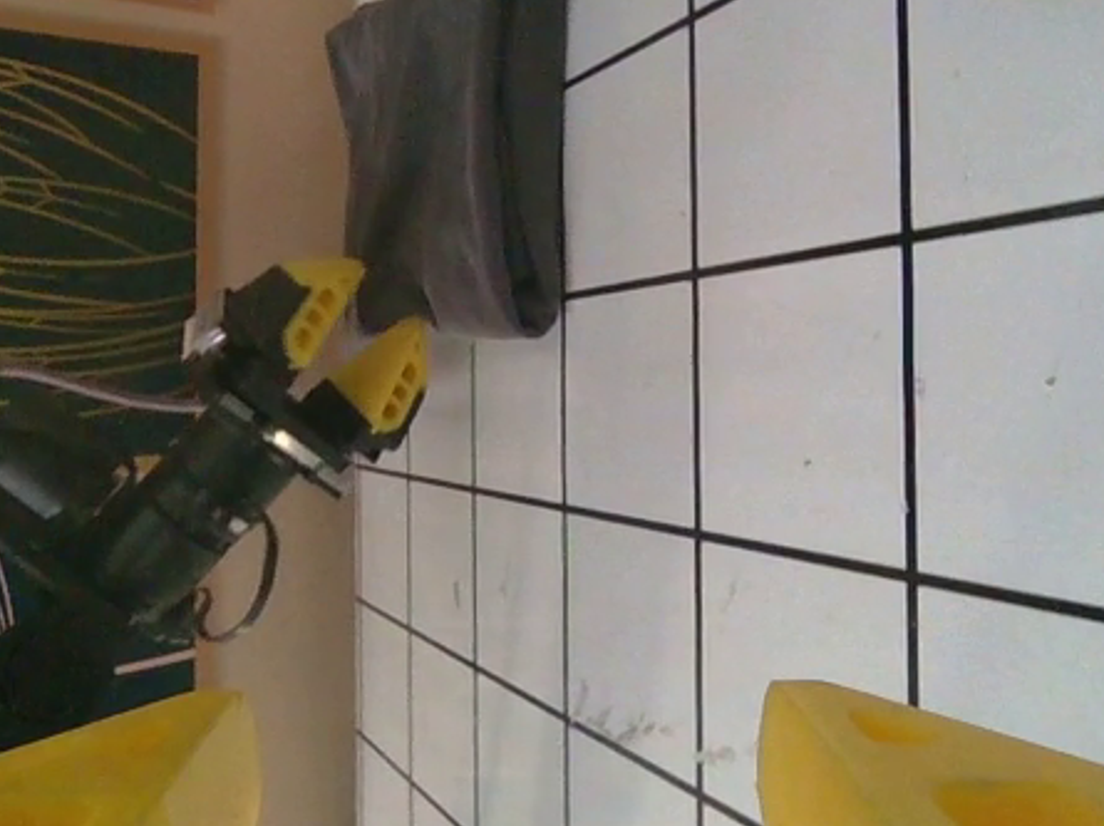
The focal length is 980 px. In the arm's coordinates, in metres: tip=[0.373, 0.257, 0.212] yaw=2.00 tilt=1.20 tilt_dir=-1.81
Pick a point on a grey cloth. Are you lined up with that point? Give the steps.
Grey cloth: pixel (445, 65)
Going straight down, the gripper lands: right of the image
Offset right in the image ≈ -0.329 m
Offset up in the image ≈ 0.244 m
Image right, in the arm's axes = (cos(yaw), sin(yaw)) = (cos(2.00), sin(2.00)) = (-0.416, 0.909)
Image up, in the arm's axes = (-sin(yaw), cos(yaw)) = (-0.909, -0.416)
Move = offset right × image right + offset up × image up = -0.329 × (-0.416, 0.909) + 0.244 × (-0.909, -0.416) = (-0.085, -0.401) m
Target = tip + move = (0.373, 0.257) + (-0.085, -0.401) = (0.288, -0.144) m
Distance to move = √((-0.085)² + (-0.401)²) = 0.410 m
Lined up (within 0.02 m)? 0.410 ≥ 0.02, so no
